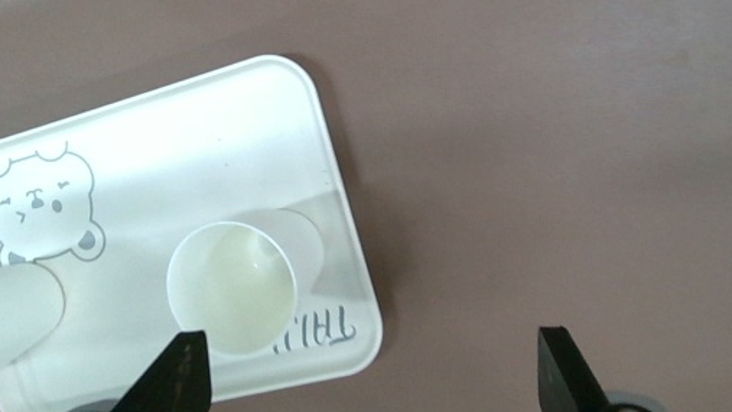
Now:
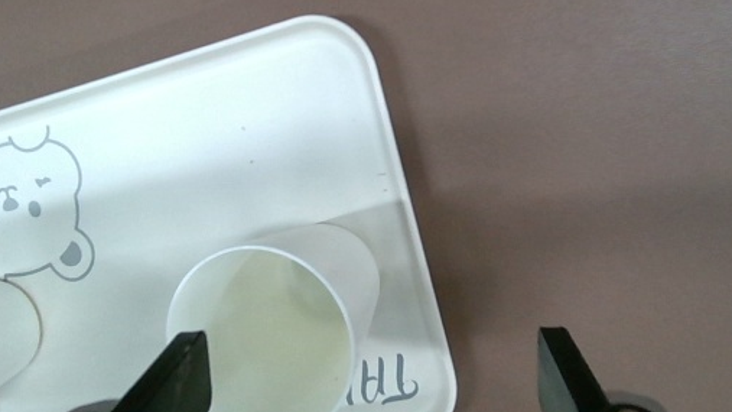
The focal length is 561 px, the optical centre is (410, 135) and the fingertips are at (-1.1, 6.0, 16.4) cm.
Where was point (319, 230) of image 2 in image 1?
[278, 214]
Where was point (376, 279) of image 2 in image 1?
[320, 250]
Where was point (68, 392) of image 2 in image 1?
[88, 348]
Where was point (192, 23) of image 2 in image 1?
[179, 60]
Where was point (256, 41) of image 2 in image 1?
[226, 74]
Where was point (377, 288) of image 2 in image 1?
[322, 256]
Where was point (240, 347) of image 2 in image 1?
[219, 299]
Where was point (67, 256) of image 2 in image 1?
[83, 242]
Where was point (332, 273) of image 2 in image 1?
[287, 246]
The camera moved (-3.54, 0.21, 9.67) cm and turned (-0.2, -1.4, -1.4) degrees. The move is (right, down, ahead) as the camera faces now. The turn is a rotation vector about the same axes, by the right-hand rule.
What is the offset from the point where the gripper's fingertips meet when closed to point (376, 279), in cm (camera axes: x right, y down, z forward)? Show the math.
Same point in image 1: (320, 250)
Lens distortion: small
Without the rotation = (320, 250) rotated by (0.2, 1.4, 1.4) degrees = (331, 245)
Parallax in x = 331 - 376 = -45 px
Pixels from centre = 331 - 410 = -79 px
Depth = (focal length × move right - pixels from centre × move ahead) / parallax = (561 × (-3.54) - (-79) × 9.67) / (-45) = (-1985.94 - (-763.93)) / (-45) = -1222.01 / (-45) = 27.2 cm
Right of the camera = (x - centre x) × depth / focal length = (376 - 410) × 27.2 / 561 = -1.6 cm
Down from the camera = (y - centre y) × depth / focal length = (279 - 135) × 27.2 / 561 = 7.0 cm
Offset = (right, down, depth) - fingertips = (-1.6, 7.0, 27.2) - (-1.1, 6.0, 16.4) = (-0.5, 1.0, 10.8) cm
Is that point where the fingertips would close? no
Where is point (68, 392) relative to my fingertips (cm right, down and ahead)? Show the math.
Same point in image 1: (88, 348)
Lens distortion: small
Without the rotation = (88, 348) rotated by (0.2, 1.4, 1.4) degrees = (101, 335)
Parallax in y = 335 - 392 = -57 px
Pixels from centre = 335 - 135 = 200 px
Depth = (focal length × move down - pixels from centre × move ahead) / parallax = (561 × 0.21 - 200 × 9.67) / (-57) = (117.81 - 1934) / (-57) = -1816.19 / (-57) = 31.9 cm
Right of the camera ≈ -19.8 cm
Down from the camera ≈ 14.8 cm
Offset = (right, down, depth) - fingertips = (-19.8, 14.8, 31.9) - (-1.1, 6.0, 16.4) = (-18.7, 8.8, 15.5) cm
Is that point where the fingertips would close? no
